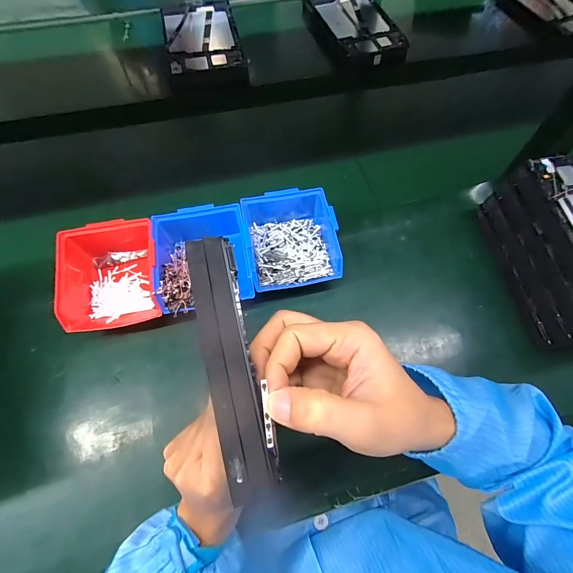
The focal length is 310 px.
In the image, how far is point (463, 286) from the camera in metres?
0.449

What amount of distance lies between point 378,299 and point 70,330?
1.336ft

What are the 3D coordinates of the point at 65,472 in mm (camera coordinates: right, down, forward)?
(-262, 224, 378)

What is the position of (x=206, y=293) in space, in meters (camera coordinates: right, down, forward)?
(-0.047, 0.005, 0.190)

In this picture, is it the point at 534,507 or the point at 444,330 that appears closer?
the point at 534,507

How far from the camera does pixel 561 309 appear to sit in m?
0.369

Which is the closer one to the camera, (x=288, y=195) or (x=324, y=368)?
(x=324, y=368)

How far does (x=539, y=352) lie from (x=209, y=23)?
34.70 inches

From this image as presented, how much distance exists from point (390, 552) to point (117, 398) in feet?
1.227

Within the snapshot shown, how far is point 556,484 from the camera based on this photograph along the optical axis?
0.247 m

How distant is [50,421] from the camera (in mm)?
398

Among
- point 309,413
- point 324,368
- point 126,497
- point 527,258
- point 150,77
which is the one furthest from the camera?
point 150,77

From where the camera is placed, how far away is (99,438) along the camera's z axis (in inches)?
15.30

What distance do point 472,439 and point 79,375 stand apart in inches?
17.88

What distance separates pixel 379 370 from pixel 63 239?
440 mm

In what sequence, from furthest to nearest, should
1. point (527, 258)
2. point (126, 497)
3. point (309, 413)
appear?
point (527, 258), point (126, 497), point (309, 413)

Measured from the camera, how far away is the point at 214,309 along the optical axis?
0.616 feet

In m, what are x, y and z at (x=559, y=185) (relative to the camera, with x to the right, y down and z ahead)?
(0.360, -0.131, 0.392)

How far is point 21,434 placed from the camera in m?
0.391

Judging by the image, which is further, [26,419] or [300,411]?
[26,419]

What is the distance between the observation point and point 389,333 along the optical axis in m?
0.435

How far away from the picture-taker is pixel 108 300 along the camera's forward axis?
45.6 cm

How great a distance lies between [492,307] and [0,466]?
665 mm
